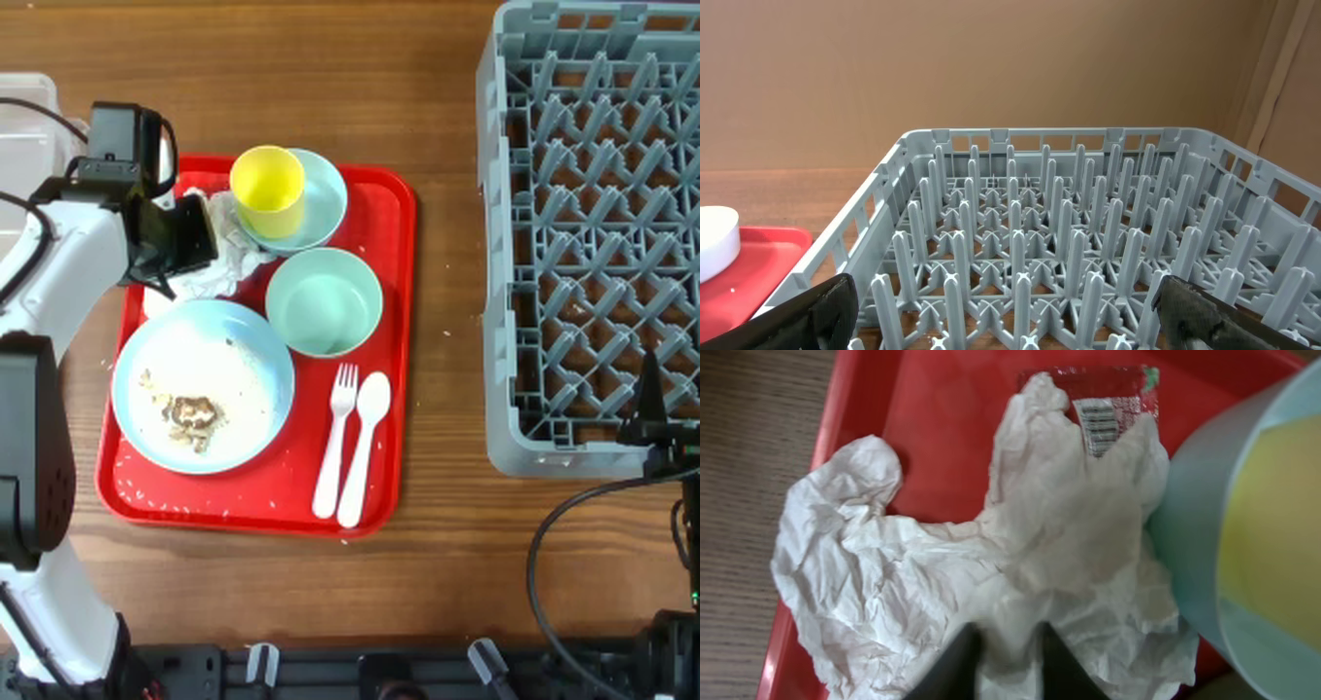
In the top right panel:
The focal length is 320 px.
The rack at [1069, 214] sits 27.6 centimeters from the gripper's fingertips.
